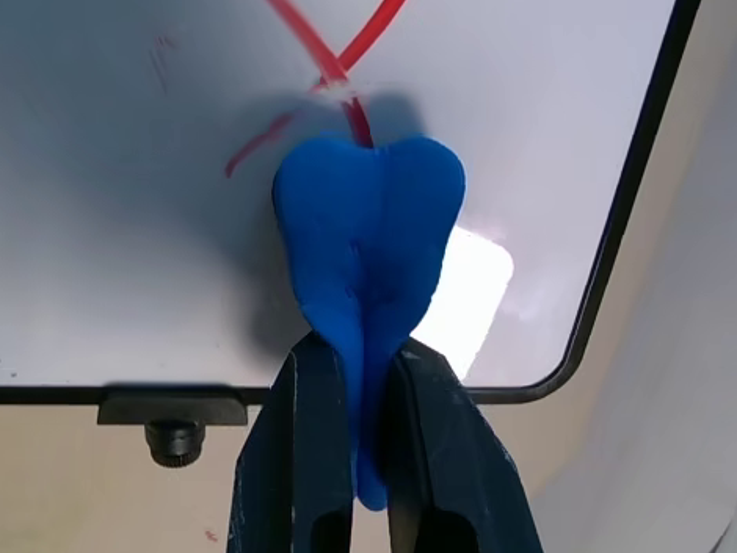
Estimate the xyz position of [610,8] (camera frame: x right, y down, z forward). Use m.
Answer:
(0.044, -0.049, 0.120)

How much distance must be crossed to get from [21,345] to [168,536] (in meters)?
0.143

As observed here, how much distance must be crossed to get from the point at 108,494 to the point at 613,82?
0.194 metres

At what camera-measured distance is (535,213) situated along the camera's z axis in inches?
5.28

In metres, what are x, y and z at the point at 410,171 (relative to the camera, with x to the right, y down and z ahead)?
(0.007, -0.018, 0.106)

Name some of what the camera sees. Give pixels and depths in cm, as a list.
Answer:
- red cross (320, 52): 11.2 cm
- soft blue eraser (369, 240): 10.9 cm

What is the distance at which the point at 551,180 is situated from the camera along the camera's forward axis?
132mm

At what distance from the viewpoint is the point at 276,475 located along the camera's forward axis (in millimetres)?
82

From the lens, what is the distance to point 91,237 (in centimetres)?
11.6

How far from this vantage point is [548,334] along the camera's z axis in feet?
0.489

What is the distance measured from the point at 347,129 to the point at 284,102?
1.3 cm

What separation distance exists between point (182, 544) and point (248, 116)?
196 mm

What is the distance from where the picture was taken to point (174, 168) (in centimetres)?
11.5

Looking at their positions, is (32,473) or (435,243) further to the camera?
(32,473)

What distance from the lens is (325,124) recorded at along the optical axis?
0.385ft

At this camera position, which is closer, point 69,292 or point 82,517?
point 69,292

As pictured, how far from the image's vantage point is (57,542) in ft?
0.625
